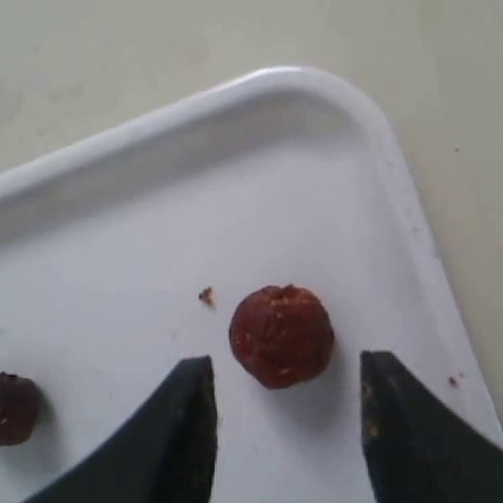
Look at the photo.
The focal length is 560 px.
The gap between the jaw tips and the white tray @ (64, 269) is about 9 cm.
